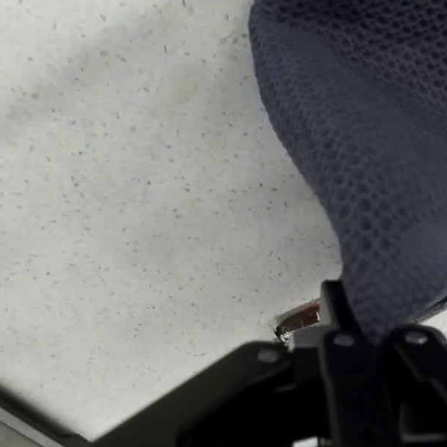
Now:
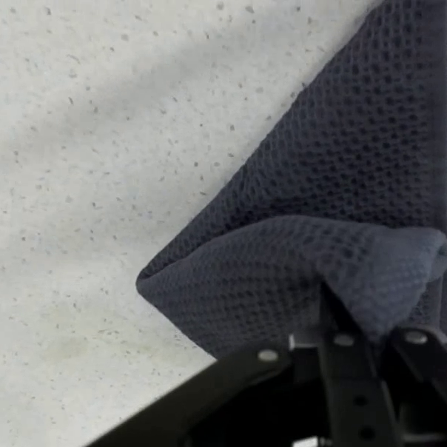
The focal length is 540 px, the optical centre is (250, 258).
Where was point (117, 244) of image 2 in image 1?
out of view
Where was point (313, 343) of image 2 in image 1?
on the gripper
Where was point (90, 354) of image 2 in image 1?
[213, 86]
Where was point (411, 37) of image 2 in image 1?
out of view
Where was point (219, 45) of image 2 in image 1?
out of view
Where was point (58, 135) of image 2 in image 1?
out of view
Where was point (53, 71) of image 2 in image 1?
out of view
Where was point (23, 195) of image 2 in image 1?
out of view
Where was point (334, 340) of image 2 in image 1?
on the gripper
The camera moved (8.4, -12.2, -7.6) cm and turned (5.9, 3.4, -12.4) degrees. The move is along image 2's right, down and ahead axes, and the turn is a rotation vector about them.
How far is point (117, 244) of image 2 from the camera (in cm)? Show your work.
Match in image 1: out of view, so can't triangulate
Estimated depth ~ 29.6 cm
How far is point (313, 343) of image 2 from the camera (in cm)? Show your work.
Match in image 1: it moves with the camera, so can't triangulate
Estimated depth ~ 12.9 cm
